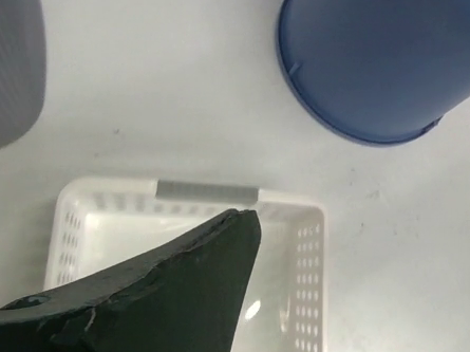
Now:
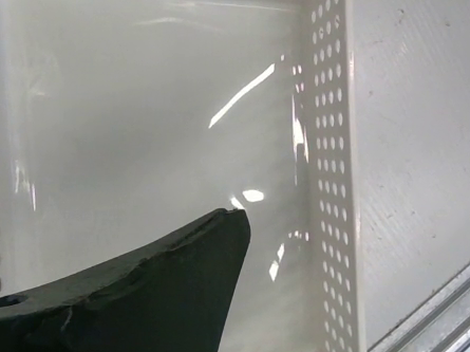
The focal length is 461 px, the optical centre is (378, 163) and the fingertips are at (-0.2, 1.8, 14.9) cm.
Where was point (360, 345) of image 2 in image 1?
out of view
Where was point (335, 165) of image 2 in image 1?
[310, 329]
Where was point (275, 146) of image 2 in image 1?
[264, 310]
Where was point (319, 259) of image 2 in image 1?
out of view
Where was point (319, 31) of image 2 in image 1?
[303, 245]
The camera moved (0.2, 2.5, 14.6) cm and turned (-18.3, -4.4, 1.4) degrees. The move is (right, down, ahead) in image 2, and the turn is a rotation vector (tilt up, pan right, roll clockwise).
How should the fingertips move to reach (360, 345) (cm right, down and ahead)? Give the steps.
In image 1: out of view, so can't triangulate
Depth ≈ 28.0 cm
Right of the camera = (x − centre x) × depth / focal length = (360 − 378) × 28.0 / 461 = -1.1 cm
Down from the camera = (y − centre y) × depth / focal length = (345 − 163) × 28.0 / 461 = 11.1 cm
Offset = (right, down, depth) − fingertips = (-1.1, 11.1, 28.0) − (-0.2, 1.8, 14.9) = (-0.9, 9.3, 13.1) cm
Between the fingers? no
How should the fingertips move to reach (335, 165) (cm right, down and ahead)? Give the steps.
In image 1: (310, 329)
Lens distortion: too large to triangulate
Depth ≈ 29.6 cm
Right of the camera = (x − centre x) × depth / focal length = (335 − 378) × 29.6 / 461 = -2.8 cm
Down from the camera = (y − centre y) × depth / focal length = (165 − 163) × 29.6 / 461 = 0.1 cm
Offset = (right, down, depth) − fingertips = (-2.8, 0.1, 29.6) − (-0.2, 1.8, 14.9) = (-2.6, -1.7, 14.7) cm
Between the fingers? no
